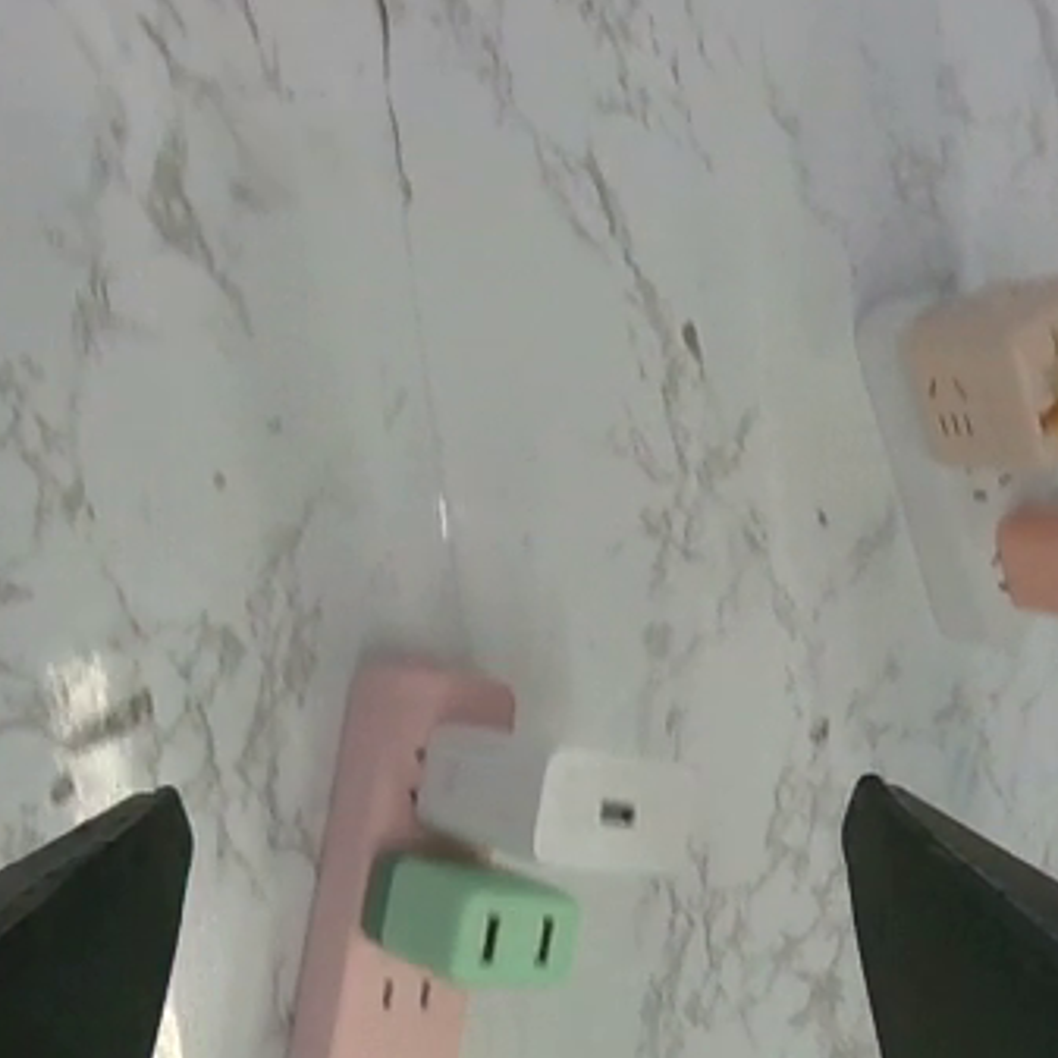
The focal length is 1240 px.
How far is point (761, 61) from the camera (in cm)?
44.4
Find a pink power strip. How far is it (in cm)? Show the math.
Location: (372, 1053)
Edges: (297, 1007), (461, 1035)
Apparent size = √((461 − 297)² + (1035 − 1007)²) = 166 px
Actual size ≈ 4.9 cm
Depth = focal length × actual size / apparent size = 1240 × 4.9 / 166 = 36.6 cm
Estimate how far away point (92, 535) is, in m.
0.317
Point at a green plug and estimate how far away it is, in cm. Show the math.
Location: (485, 927)
Edges: (370, 904), (573, 945)
Apparent size = √((573 − 370)² + (945 − 904)²) = 207 px
Actual size ≈ 5.7 cm
Depth = focal length × actual size / apparent size = 1240 × 5.7 / 207 = 34.1 cm
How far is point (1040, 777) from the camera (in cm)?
59.4
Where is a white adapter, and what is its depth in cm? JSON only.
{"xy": [532, 802], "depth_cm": 30.9}
